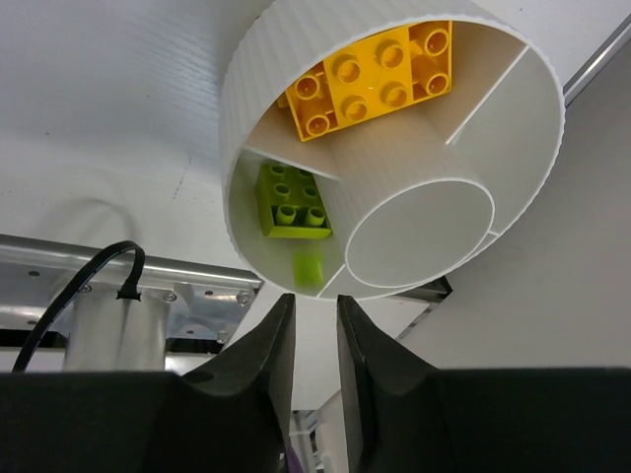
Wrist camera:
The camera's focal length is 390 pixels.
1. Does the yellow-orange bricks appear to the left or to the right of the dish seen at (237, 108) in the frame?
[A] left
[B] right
B
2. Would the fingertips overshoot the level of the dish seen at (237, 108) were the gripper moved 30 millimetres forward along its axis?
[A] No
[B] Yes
A
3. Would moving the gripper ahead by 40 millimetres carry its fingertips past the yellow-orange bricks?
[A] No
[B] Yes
A
